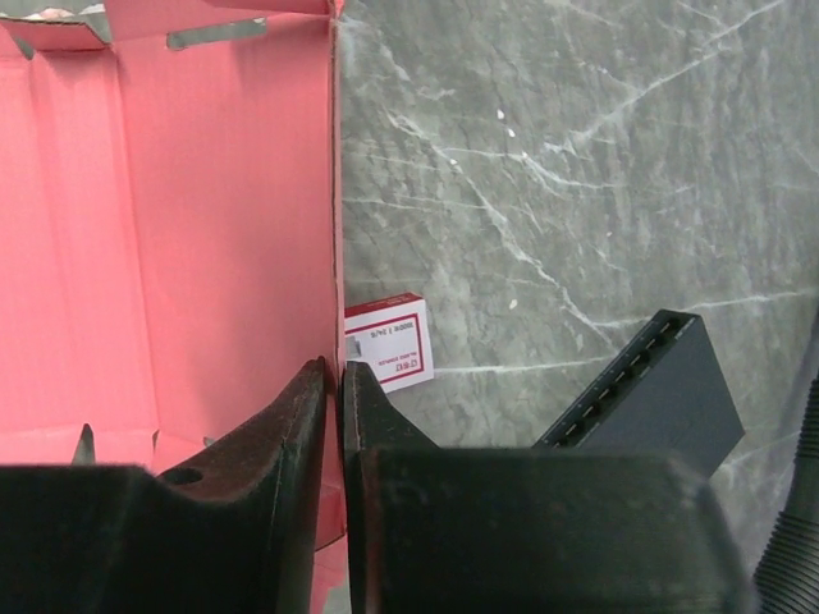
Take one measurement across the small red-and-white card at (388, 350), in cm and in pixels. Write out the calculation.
Real span: about 3.9 cm
Endpoints: (382, 300), (393, 389)
Apparent span = sqrt((393 - 382)^2 + (389 - 300)^2) = 90 px
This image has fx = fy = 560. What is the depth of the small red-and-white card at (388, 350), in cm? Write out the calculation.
Distance = focal length * real span / apparent span = 560 * 3.9 / 90 = 24.3 cm
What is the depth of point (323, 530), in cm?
12.6
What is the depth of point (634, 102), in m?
0.303
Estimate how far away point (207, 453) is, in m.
0.085
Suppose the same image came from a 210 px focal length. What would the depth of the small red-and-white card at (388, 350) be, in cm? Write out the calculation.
Distance = focal length * real span / apparent span = 210 * 3.9 / 90 = 9.1 cm
